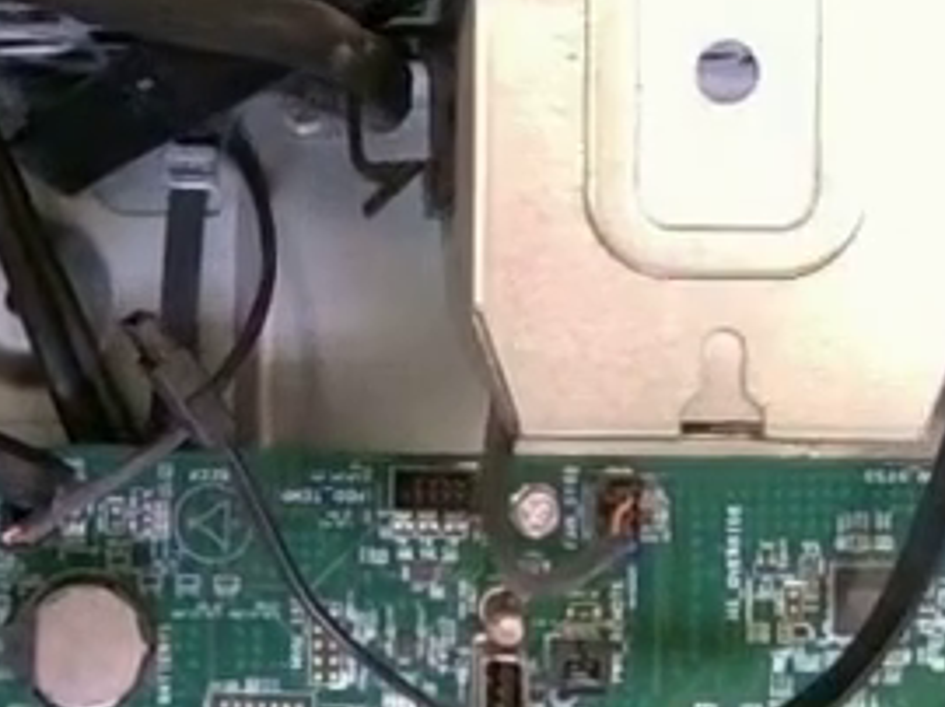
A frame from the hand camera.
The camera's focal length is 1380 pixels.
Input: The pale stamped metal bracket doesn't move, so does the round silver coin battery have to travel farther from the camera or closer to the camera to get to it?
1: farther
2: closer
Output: 2
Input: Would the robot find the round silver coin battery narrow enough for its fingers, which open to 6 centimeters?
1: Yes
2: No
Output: 1
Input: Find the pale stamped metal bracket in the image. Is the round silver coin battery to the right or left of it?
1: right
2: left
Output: 2
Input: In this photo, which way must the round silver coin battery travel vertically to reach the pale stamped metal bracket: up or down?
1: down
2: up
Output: 2
